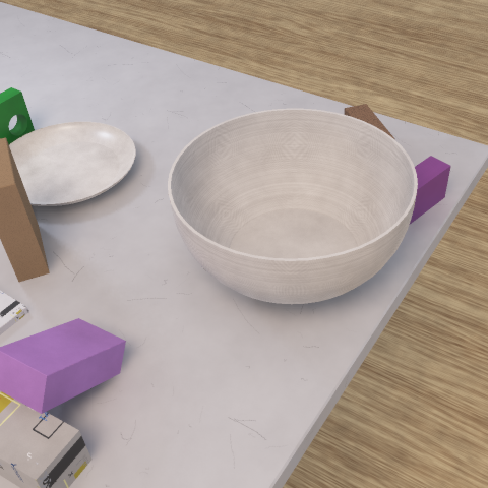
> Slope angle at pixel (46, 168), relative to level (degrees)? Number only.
0
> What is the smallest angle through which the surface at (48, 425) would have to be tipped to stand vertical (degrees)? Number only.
90
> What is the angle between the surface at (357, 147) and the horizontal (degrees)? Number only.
80
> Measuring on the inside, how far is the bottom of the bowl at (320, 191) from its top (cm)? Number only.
11.0
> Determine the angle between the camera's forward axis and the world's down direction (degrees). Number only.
47
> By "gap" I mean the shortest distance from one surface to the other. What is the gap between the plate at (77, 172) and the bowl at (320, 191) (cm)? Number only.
13.8
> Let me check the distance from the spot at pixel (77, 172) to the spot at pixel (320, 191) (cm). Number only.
33.3
